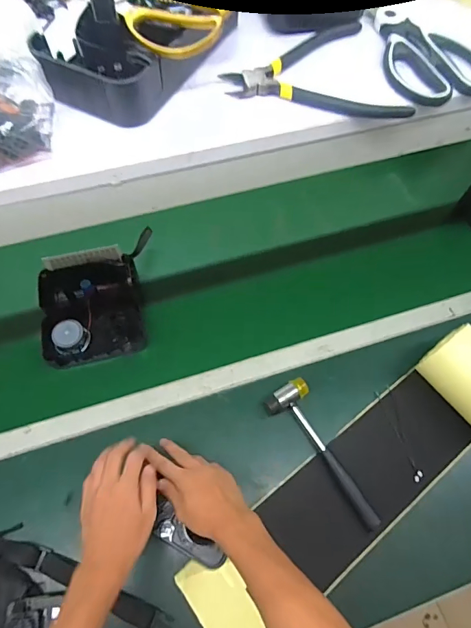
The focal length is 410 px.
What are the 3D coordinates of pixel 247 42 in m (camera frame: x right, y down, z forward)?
(0.011, -0.240, 0.359)

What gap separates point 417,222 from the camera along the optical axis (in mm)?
912

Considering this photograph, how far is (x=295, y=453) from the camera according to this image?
2.219 feet

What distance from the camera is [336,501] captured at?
64.2cm

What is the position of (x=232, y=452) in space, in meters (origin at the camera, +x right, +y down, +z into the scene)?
(-0.005, 0.229, 0.672)

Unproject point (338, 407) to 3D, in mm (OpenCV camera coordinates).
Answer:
(180, 163, 708)

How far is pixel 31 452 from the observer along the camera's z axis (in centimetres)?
66.6

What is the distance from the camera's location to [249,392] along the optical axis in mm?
733

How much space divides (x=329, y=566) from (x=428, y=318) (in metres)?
0.47

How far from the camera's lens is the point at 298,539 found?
2.070 feet

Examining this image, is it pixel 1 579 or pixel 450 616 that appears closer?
pixel 1 579

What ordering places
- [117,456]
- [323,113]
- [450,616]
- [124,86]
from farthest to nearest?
[450,616], [117,456], [323,113], [124,86]

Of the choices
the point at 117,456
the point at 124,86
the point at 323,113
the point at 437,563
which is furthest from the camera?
the point at 437,563

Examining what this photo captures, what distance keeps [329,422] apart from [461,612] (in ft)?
3.21

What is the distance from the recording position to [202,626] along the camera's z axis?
22.47 inches

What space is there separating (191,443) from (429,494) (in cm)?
39.2

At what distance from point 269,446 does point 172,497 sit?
206mm

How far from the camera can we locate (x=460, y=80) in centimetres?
33.5

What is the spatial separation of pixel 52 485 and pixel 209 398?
0.28 meters

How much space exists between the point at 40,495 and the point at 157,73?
630mm

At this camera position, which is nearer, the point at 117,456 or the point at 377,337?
the point at 117,456

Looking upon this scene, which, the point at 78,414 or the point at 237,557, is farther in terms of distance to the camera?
the point at 78,414

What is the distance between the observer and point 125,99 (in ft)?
0.96
